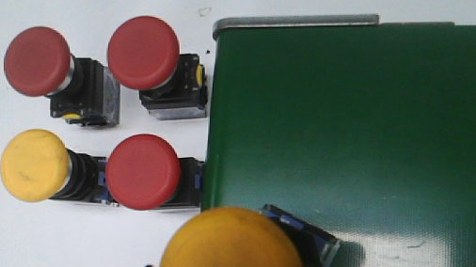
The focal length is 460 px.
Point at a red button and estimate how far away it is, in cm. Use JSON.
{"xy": [143, 53], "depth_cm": 23.3}
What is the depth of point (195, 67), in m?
0.265
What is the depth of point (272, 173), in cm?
21.9
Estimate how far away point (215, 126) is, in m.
0.229
